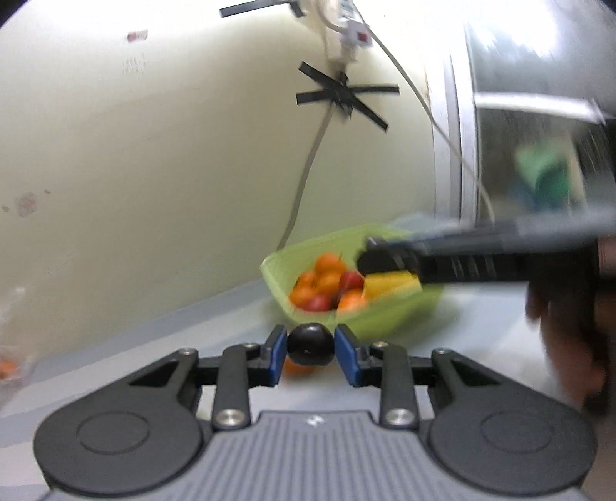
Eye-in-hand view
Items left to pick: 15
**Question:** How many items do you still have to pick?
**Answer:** I still have 15 items left to pick.

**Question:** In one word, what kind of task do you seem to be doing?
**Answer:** Grasping

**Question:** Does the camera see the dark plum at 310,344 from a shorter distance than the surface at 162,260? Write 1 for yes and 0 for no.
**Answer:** 1

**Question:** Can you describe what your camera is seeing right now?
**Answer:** A gripper's dark jaws are around a small dark round object on a striped surface, with a light green container of colourful fruit-like items behind it and a hand holding a blurry dark device on the right.

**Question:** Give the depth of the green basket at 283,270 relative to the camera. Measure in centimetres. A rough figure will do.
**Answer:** 36

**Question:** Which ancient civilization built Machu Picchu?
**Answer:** Machu Picchu was built by the Inca.

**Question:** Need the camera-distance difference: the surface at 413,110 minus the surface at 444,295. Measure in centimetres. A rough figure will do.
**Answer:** 21

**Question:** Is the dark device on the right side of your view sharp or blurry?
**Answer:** Blurry and out of focus

